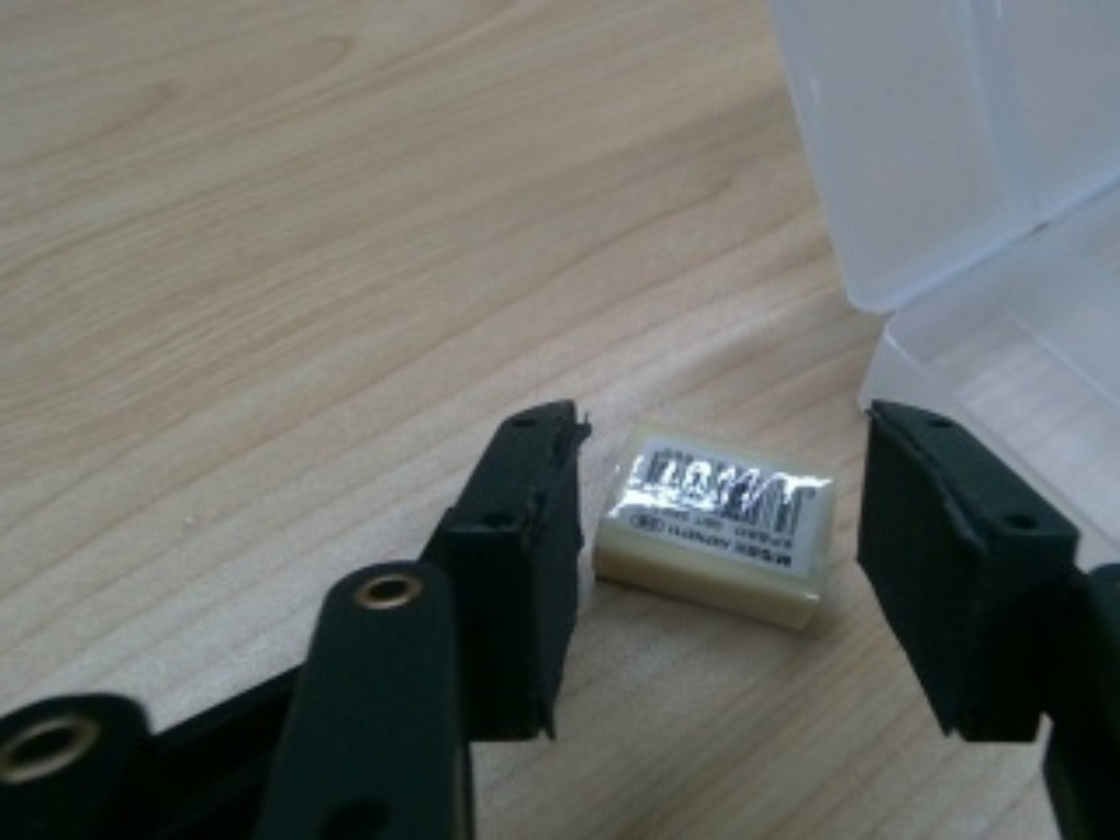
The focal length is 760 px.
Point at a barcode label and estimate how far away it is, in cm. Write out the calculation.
Position in the image: (712, 502)
Opposite edges: (629, 482), (812, 528)
Size in pixels = sqrt((812 - 629)^2 + (528 - 482)^2) = 189 px
Physical size: about 2.7 cm
Depth = focal length * physical size / size in pixels = 760 * 2.7 / 189 = 10.9 cm
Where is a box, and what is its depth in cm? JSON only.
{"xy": [1104, 162], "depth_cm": 14.5}
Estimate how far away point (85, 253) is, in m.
0.146
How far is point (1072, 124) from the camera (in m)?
0.138
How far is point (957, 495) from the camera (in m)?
0.075
